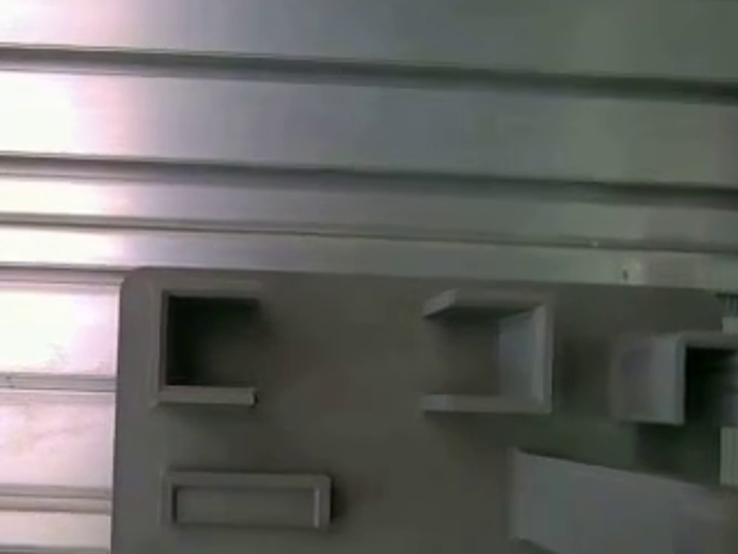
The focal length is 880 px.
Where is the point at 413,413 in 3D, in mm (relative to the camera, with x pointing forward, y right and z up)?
(315, 15, -49)

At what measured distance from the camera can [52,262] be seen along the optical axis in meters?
0.308

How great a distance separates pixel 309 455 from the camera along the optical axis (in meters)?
0.307

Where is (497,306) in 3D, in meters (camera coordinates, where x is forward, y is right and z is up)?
(0.290, 0.040, -0.010)

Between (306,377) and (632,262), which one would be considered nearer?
(306,377)

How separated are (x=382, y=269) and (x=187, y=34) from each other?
112 millimetres

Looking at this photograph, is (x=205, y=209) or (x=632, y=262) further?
(x=632, y=262)

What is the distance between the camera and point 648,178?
1.143ft

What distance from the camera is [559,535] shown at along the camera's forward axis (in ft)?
0.917

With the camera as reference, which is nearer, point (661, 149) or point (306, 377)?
point (306, 377)

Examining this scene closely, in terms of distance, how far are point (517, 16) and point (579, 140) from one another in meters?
0.052

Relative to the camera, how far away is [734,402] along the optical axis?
302mm

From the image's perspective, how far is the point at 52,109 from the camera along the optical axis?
0.314 meters

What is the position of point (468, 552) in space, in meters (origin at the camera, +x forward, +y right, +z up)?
(0.312, 0.035, -0.098)

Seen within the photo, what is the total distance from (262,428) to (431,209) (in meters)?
0.102

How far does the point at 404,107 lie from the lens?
1.104ft

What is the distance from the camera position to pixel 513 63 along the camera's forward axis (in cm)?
34.5

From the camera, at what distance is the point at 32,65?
31.7 centimetres

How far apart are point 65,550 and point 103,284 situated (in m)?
0.097

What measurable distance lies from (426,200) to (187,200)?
0.288 ft

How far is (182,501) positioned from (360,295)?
9.6 centimetres
